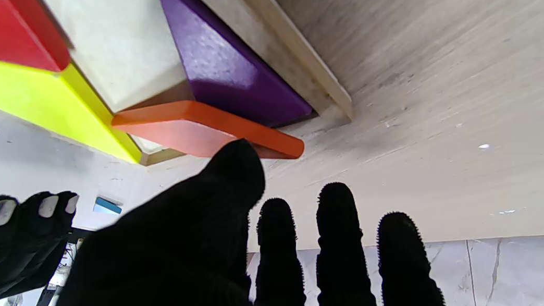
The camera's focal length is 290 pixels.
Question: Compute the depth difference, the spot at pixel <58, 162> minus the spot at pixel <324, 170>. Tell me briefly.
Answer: Around 7.0 cm deeper.

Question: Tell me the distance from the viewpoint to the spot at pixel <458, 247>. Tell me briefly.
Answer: About 38.4 cm.

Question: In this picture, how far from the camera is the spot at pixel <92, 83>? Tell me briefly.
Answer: Close to 12.9 cm.

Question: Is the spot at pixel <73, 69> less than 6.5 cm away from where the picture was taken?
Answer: No.

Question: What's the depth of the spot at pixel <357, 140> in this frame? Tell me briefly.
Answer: Roughly 15.3 cm from the viewpoint.

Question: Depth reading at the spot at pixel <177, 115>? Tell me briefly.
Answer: Roughly 11.6 cm from the viewpoint.

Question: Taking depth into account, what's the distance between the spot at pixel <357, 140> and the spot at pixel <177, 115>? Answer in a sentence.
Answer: I'd say 9.2 cm.

